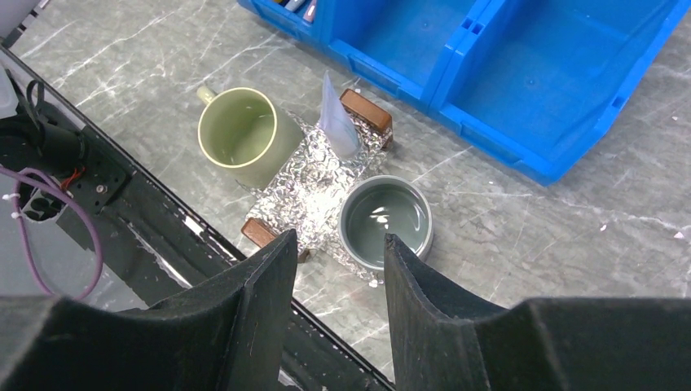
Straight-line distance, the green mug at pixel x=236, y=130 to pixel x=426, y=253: 10.8 inches.
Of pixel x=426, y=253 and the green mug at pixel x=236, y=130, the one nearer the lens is pixel x=426, y=253.
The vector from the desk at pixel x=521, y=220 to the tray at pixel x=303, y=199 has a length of 9.8 inches.
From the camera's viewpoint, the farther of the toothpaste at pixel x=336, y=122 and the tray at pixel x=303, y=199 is the tray.
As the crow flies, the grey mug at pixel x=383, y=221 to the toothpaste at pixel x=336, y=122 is 5.4 inches.
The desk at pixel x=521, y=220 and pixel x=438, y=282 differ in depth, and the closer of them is pixel x=438, y=282.
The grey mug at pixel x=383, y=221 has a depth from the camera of 15.6 inches.
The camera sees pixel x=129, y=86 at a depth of 20.2 inches.
